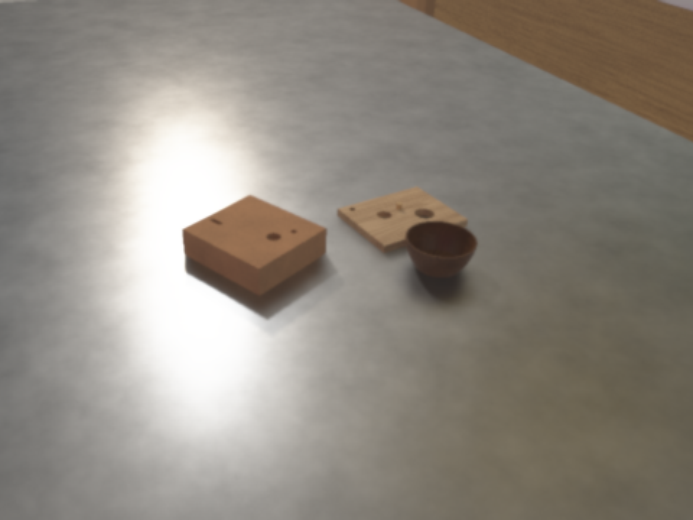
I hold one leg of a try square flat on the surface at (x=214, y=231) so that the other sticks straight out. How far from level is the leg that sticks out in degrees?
89
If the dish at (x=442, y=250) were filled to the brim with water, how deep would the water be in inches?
1
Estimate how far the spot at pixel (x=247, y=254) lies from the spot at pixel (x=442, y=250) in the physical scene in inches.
8
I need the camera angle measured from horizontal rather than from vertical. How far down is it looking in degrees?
33
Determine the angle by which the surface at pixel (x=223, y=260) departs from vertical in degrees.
1
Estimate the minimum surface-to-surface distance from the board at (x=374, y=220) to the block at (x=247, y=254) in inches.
2
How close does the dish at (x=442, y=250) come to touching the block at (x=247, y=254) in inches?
3
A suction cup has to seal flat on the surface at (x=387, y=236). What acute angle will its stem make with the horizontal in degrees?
89
